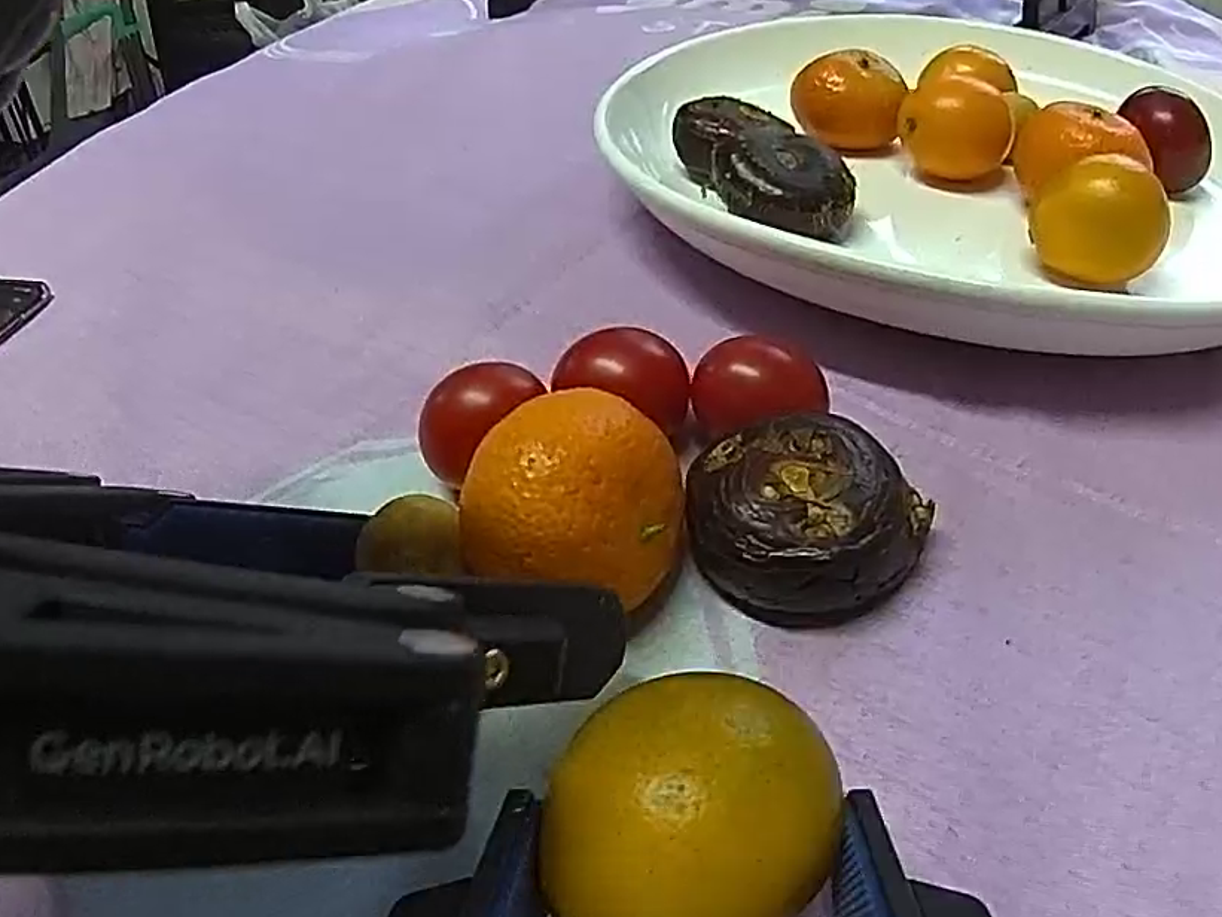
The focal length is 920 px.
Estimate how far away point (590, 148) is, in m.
0.325
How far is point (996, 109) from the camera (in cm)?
26.0
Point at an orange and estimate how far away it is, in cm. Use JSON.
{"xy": [576, 487], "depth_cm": 15.5}
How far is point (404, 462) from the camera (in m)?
0.215
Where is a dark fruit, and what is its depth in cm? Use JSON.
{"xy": [1172, 124], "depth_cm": 26.2}
